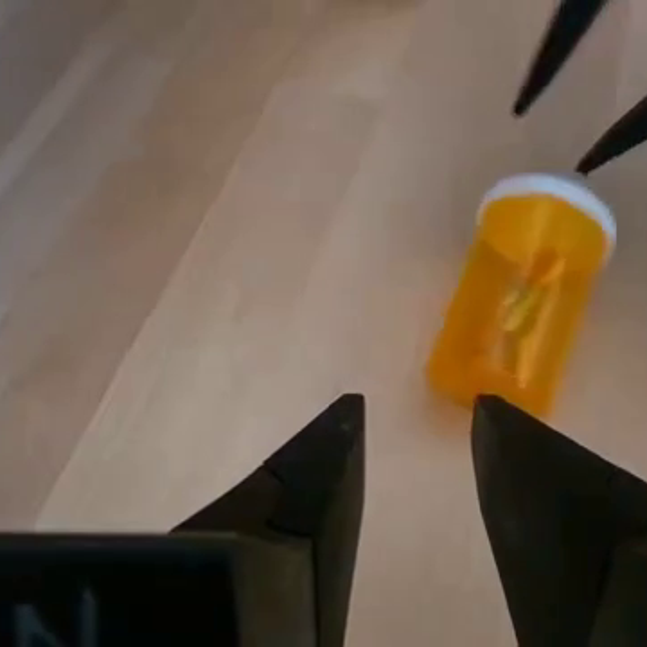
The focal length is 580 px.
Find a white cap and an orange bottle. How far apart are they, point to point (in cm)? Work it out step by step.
White cap: pixel (563, 187), depth ≈ 18.6 cm
Orange bottle: pixel (547, 227), depth ≈ 18.7 cm
Difference across the image ≈ 1.4 cm
Depth difference = 18.7 - 18.6 = 0.1 cm
Distance = sqrt(difference across the image^2 + depth difference^2) = sqrt(1.4^2 + 0.1^2) = 1.4 cm
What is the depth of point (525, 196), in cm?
18.9
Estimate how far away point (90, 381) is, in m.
0.198
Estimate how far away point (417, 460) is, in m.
0.187
